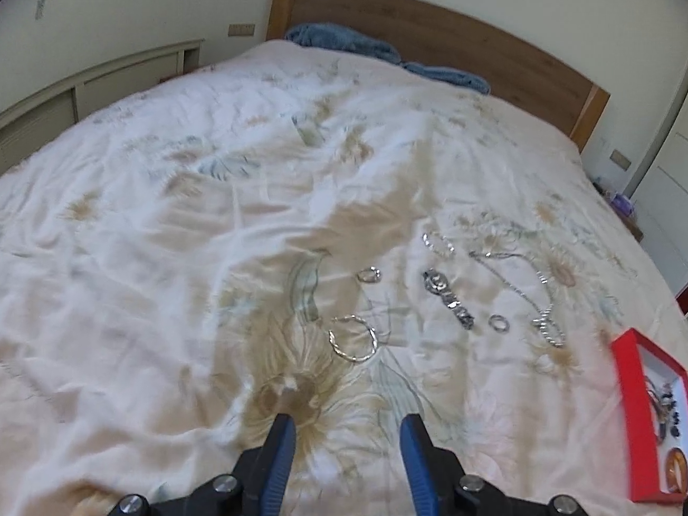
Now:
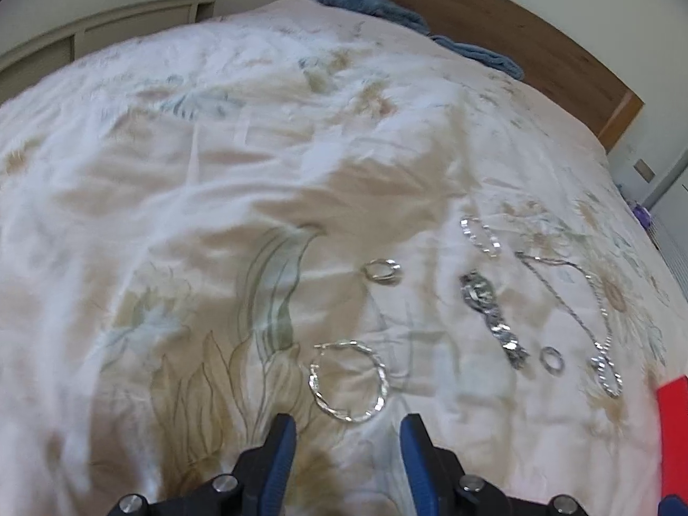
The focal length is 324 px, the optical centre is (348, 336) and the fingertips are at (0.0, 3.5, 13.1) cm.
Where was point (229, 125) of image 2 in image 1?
[254, 184]
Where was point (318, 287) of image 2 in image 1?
[329, 285]
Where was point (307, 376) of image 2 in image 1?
[328, 335]
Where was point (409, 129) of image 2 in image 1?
[381, 173]
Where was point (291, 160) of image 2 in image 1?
[302, 208]
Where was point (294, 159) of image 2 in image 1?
[304, 207]
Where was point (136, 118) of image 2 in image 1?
[186, 181]
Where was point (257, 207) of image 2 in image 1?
[288, 241]
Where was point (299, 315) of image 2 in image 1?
[320, 301]
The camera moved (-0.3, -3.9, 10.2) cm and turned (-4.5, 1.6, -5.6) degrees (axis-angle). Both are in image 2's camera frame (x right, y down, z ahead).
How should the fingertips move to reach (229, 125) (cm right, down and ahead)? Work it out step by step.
Match in image 1: (254, 184)
Lens distortion: too large to triangulate
Depth by eye ≈ 19.4 cm
Right of the camera ≈ -9.0 cm
Down from the camera ≈ -15.9 cm
Offset = (right, down, depth) - fingertips = (-9.0, -15.9, 19.4) - (0.0, 3.5, 13.1) = (-9.0, -19.4, 6.3) cm
Is that point where the fingertips would close? no
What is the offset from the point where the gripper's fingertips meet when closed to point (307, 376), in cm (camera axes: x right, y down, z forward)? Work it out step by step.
Match in image 1: (328, 335)
Lens distortion: small
With the camera's turn undone = (328, 335) rotated by (4.5, -1.6, 5.6) degrees = (320, 307)
Parallax in y = 307 - 376 = -69 px
Pixels from centre = 307 - 336 = -29 px
Depth = (focal length * move down - pixels from centre * move ahead) / parallax = (324 * (-3.9) - (-29) * 10.2) / (-69) = (-1263.6 - (-295.8)) / (-69) = -967.8 / (-69) = 14.0 cm
Right of the camera = (x - centre x) * depth / focal length = (307 - 348) * 14.0 / 324 = -1.8 cm
Down from the camera = (y - centre y) * depth / focal length = (376 - 336) * 14.0 / 324 = 1.7 cm
Offset = (right, down, depth) - fingertips = (-1.8, 1.7, 14.0) - (0.0, 3.5, 13.1) = (-1.8, -1.8, 0.9) cm
Is that point where the fingertips would close? maybe
